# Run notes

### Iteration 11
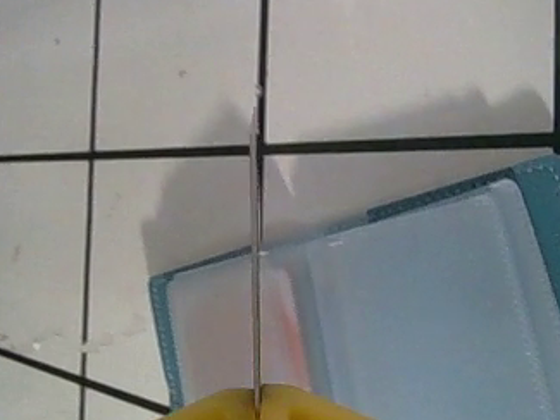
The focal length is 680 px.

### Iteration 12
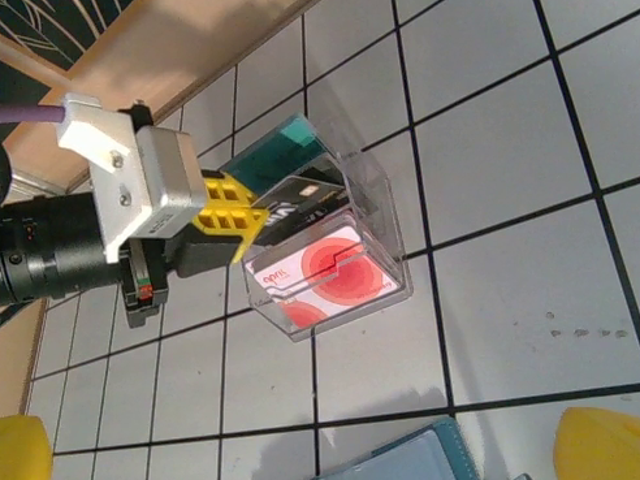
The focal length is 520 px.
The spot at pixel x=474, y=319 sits 30.2 cm from the camera.
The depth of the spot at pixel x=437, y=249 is 33.3 cm.
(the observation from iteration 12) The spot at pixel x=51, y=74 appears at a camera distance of 63.4 cm.
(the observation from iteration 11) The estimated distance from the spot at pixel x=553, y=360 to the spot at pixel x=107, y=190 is 19.2 cm.
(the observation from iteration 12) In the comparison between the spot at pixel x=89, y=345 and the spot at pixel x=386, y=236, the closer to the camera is the spot at pixel x=386, y=236.
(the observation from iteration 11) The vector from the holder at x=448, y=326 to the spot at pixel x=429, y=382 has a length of 1.7 cm.
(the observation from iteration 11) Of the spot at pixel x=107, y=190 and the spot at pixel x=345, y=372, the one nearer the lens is the spot at pixel x=345, y=372.
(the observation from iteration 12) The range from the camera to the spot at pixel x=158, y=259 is 27.4 cm.
